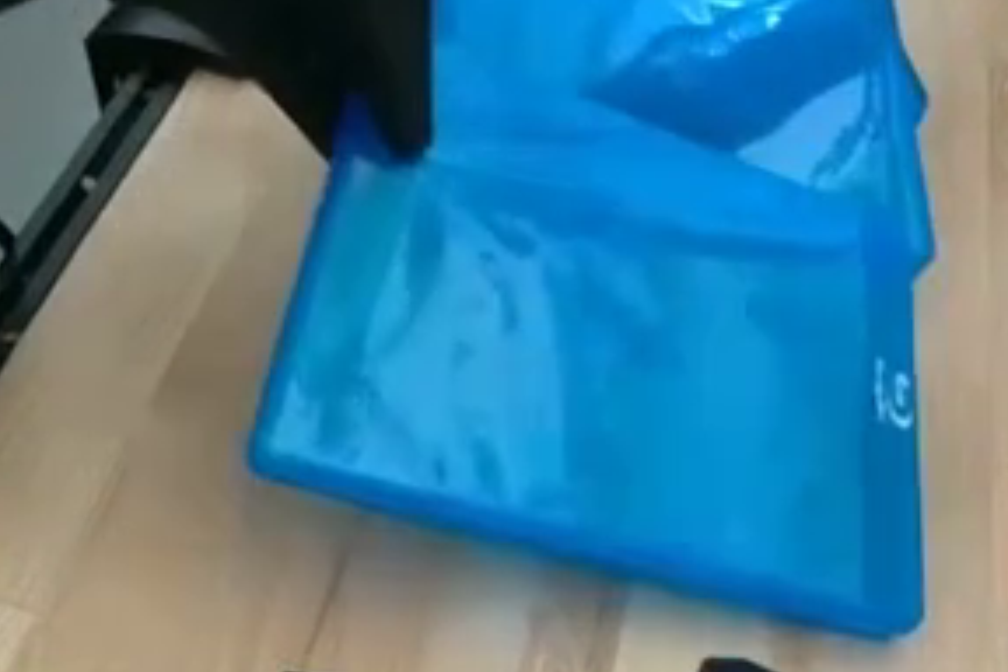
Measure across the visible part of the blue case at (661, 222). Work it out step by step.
Actual size ≈ 16.7 cm
Endpoints: (342, 138), (911, 288)
Size in pixels = √((911 - 342)² + (288 - 138)²) = 588 px
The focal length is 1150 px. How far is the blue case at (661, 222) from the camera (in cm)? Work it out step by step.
Distance = focal length × actual size / size in pixels = 1150 × 16.7 / 588 = 32.7 cm
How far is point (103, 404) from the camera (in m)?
0.316
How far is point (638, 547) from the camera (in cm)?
28.4
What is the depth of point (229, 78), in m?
0.395
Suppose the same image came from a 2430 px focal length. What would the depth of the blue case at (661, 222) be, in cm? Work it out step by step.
Distance = focal length × actual size / size in pixels = 2430 × 16.7 / 588 = 69.0 cm
